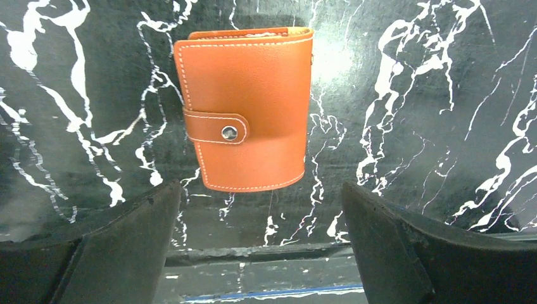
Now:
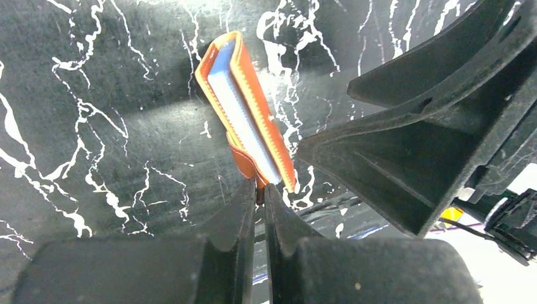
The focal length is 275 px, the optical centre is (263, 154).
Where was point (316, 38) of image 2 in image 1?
[443, 66]
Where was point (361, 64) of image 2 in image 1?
[480, 108]
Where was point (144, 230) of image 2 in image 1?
[178, 217]
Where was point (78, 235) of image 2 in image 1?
[111, 205]
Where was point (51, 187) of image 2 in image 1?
[99, 151]
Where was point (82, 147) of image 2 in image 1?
[142, 118]
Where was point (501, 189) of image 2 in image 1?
out of view
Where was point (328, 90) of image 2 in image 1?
[429, 128]
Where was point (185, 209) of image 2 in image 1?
[226, 210]
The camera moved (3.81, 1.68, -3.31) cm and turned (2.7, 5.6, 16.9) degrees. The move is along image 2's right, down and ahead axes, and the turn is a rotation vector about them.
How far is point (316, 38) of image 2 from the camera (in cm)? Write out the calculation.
Same point in image 1: (443, 66)
Lens distortion: small
With the camera's turn undone = (443, 66) rotated by (-2.7, -5.6, -16.9) degrees = (376, 43)
Shift in x = 376 − 316 = 60 px
Pixels from centre = 376 − 263 = 113 px
Depth = (focal length × move right − pixels from centre × move ahead) / shift = (275 × 3.81 − 113 × (-3.31)) / 60 = (1047.75 − (-374.03)) / 60 = 1421.78 / 60 = 23.7 cm
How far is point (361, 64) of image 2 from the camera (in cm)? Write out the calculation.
Same point in image 1: (480, 108)
Lens distortion: small
With the camera's turn undone = (480, 108) rotated by (-2.7, -5.6, -16.9) degrees = (419, 71)
Shift in x = 419 − 361 = 58 px
Pixels from centre = 419 − 263 = 156 px
Depth = (focal length × move right − pixels from centre × move ahead) / shift = (275 × 3.81 − 156 × (-3.31)) / 58 = (1047.75 − (-516.36)) / 58 = 1564.11 / 58 = 27.0 cm
